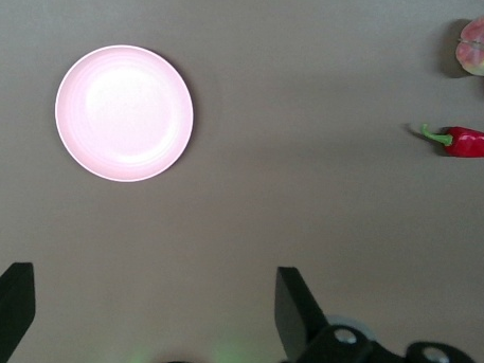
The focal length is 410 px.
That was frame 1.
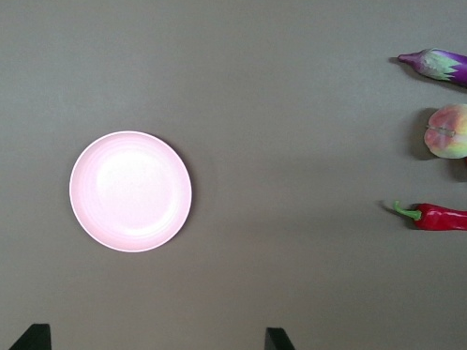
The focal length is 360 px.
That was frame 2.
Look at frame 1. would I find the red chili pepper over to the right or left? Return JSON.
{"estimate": "right"}

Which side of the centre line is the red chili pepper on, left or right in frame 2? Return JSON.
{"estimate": "right"}

